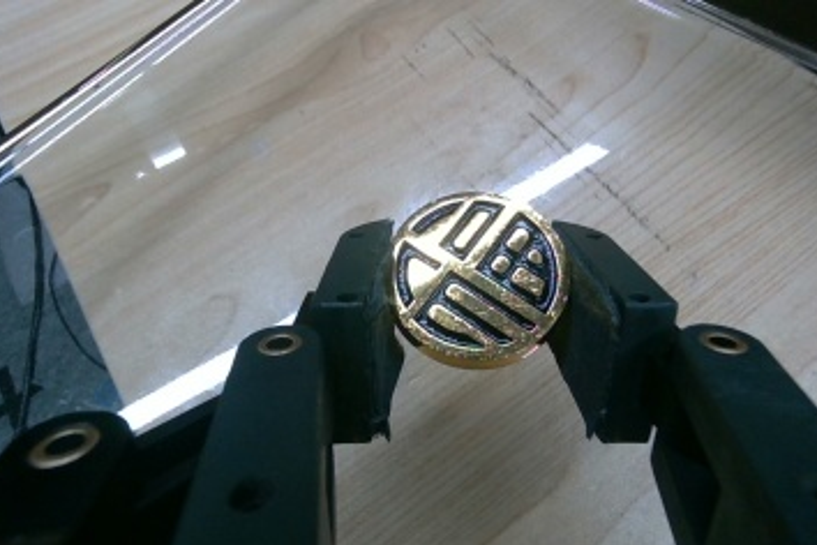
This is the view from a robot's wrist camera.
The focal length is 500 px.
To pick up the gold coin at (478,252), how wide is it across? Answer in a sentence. The breadth of the gold coin at (478,252) is about 1.3 inches.
